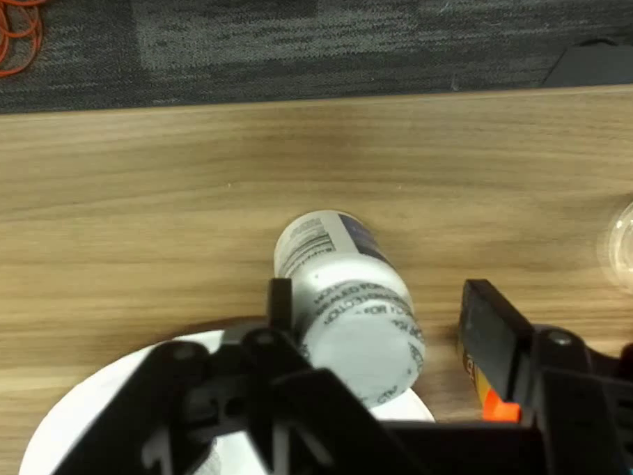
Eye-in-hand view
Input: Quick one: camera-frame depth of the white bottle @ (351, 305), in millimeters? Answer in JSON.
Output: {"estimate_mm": 153}
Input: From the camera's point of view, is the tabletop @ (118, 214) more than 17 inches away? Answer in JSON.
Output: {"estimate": false}
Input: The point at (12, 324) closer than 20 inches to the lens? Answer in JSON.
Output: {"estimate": true}
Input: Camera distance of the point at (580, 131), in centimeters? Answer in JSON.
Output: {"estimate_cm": 22.9}
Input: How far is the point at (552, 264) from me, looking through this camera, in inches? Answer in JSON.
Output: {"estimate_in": 9.8}
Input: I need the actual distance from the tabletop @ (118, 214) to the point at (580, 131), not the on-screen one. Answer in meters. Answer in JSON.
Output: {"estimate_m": 0.204}
